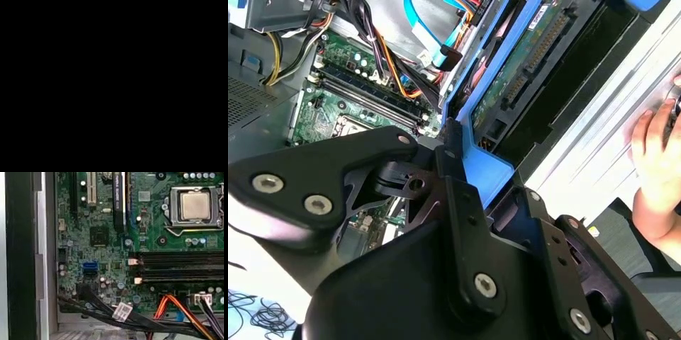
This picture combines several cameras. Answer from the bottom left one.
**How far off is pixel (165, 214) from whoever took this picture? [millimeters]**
about 392 millimeters

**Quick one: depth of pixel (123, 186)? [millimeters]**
about 328 millimeters

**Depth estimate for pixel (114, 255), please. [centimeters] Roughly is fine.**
about 39 centimeters

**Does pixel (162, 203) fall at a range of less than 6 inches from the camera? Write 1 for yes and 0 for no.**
0

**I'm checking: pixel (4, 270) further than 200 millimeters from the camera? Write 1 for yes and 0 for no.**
1

